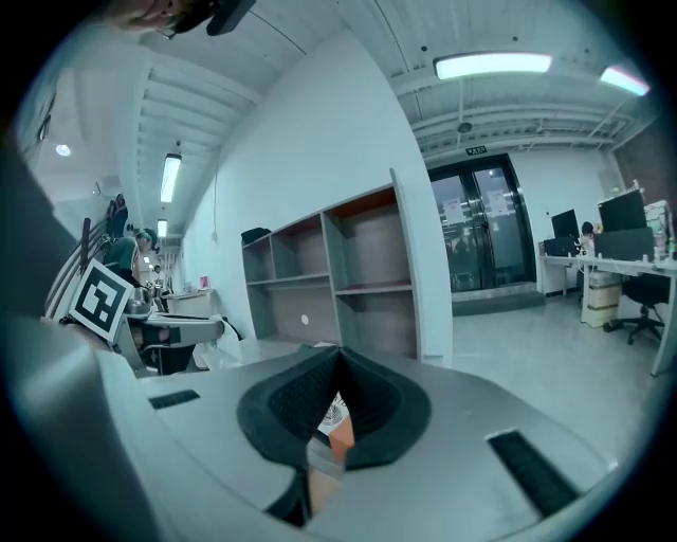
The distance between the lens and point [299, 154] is 753 mm.
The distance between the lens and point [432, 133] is 1688 mm.
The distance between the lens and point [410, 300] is 527 mm.
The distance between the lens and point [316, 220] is 625 mm.
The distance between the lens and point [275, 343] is 783 mm.
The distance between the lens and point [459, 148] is 1852 mm.
